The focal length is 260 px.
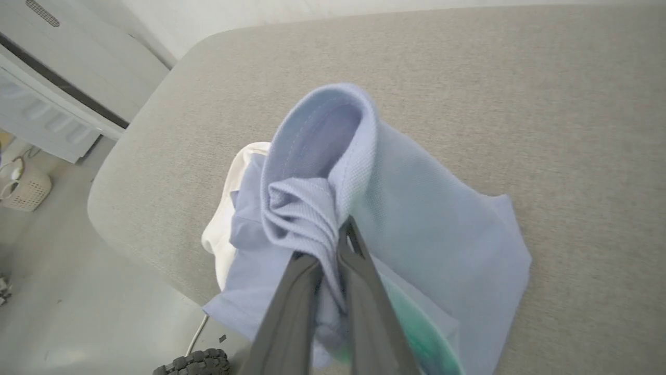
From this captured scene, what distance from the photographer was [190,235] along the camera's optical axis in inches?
13.12

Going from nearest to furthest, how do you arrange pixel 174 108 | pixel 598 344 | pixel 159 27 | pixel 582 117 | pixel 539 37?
pixel 598 344 < pixel 582 117 < pixel 539 37 < pixel 174 108 < pixel 159 27

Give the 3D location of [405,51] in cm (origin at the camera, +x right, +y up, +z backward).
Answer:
(9.0, 19.4, -31.7)

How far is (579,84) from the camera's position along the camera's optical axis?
0.21 m

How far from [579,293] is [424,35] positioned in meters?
0.32

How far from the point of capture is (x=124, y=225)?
41.7 centimetres

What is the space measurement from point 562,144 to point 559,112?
33 mm

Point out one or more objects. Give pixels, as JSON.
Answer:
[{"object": "floor", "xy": [78, 291]}]

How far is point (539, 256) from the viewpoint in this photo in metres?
0.18

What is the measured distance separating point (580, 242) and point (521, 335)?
76mm

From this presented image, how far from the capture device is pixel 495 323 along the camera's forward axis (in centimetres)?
17.3

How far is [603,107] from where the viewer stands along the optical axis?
199 millimetres

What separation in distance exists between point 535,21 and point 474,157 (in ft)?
0.63

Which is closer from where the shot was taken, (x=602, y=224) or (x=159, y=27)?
(x=602, y=224)

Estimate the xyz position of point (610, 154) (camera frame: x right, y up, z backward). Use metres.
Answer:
(0.207, 0.038, -0.183)

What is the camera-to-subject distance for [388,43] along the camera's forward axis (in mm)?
338

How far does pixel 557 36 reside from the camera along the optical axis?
0.811 ft

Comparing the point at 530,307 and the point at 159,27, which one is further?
the point at 159,27
